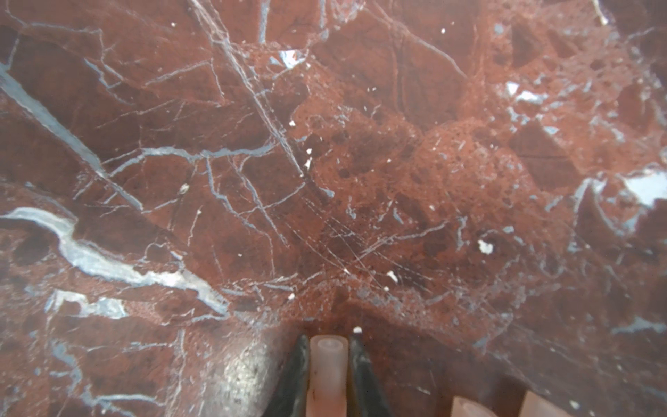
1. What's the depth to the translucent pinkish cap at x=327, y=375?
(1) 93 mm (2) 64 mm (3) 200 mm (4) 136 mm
1
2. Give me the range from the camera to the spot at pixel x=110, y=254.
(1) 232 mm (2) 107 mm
2
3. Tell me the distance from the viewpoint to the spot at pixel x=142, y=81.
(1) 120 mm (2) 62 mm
1
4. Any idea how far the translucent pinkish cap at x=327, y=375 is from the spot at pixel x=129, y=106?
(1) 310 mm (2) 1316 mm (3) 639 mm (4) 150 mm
4
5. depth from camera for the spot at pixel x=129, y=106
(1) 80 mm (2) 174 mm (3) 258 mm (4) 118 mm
4
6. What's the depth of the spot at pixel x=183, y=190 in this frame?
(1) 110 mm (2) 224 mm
1
